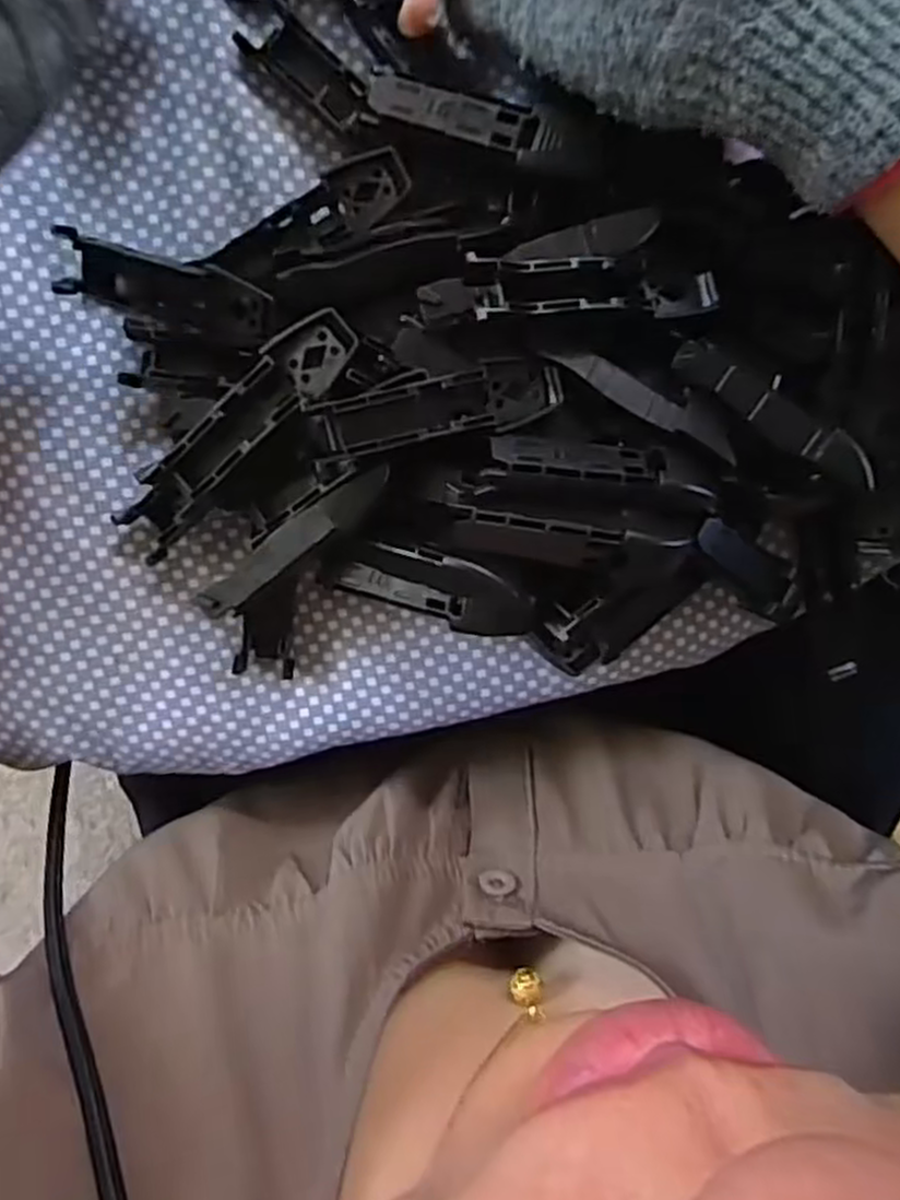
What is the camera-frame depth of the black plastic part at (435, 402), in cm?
22.0
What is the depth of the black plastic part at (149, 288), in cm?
23.8
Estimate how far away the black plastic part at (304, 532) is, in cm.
23.1
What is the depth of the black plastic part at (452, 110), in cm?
22.4
